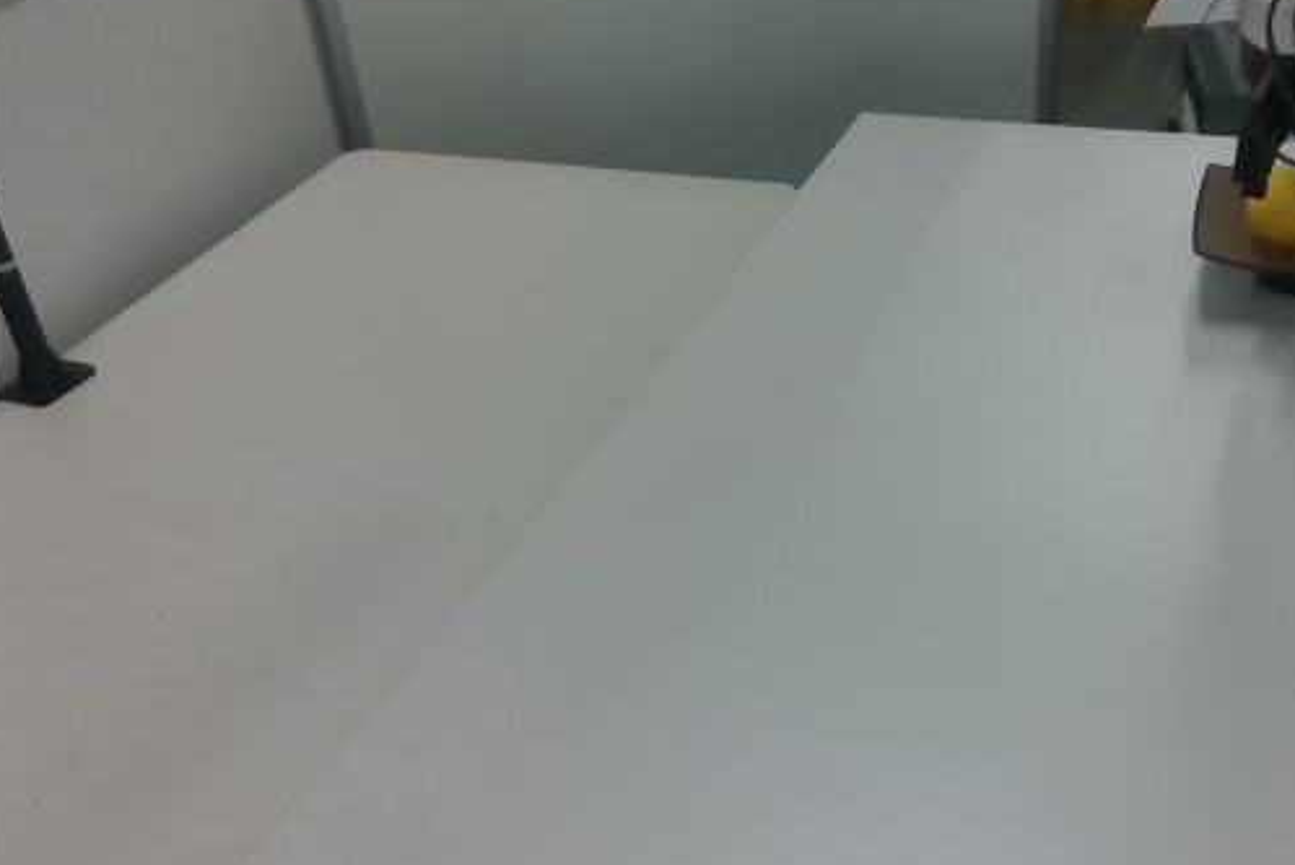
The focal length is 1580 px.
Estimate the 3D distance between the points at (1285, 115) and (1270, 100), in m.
0.033
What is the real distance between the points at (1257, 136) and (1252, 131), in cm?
0.6
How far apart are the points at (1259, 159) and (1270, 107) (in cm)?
4.3
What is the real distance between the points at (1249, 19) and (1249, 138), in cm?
10.5
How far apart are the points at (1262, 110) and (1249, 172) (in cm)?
5.4
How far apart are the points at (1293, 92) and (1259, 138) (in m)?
0.045
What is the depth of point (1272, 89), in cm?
132.1
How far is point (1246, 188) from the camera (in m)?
1.410
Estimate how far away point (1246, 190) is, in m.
1.413
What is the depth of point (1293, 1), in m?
1.227
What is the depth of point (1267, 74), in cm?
131.0
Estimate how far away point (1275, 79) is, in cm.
131.0
